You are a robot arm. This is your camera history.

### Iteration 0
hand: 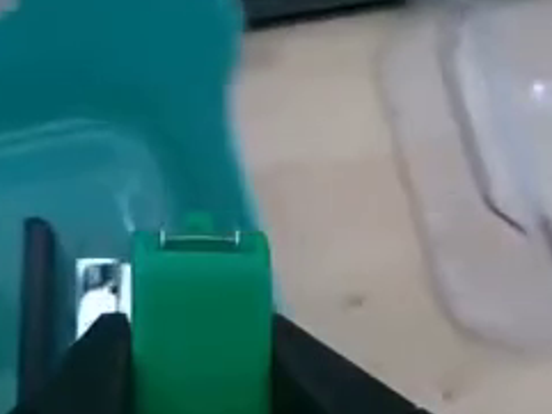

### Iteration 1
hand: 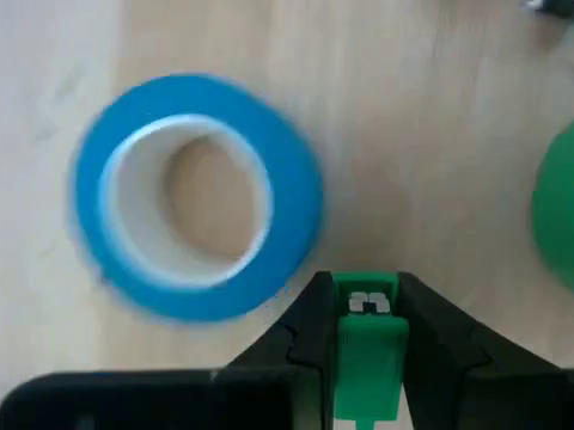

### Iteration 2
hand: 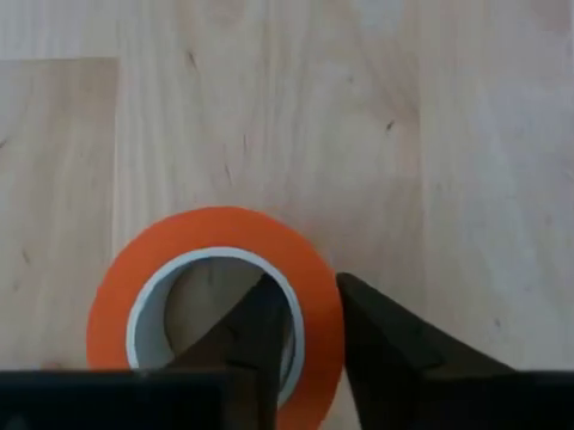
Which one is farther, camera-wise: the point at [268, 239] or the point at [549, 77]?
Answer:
The point at [549, 77], by depth.
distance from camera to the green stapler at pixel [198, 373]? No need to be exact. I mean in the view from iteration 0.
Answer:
Close to 0.09 m.
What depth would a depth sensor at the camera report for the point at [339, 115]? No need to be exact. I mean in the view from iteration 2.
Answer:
Its depth is about 0.11 m.
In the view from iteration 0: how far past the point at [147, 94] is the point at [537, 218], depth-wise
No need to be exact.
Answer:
Around 0.05 m deeper.
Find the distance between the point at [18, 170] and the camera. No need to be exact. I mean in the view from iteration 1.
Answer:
The camera is 0.14 m from the point at [18, 170].
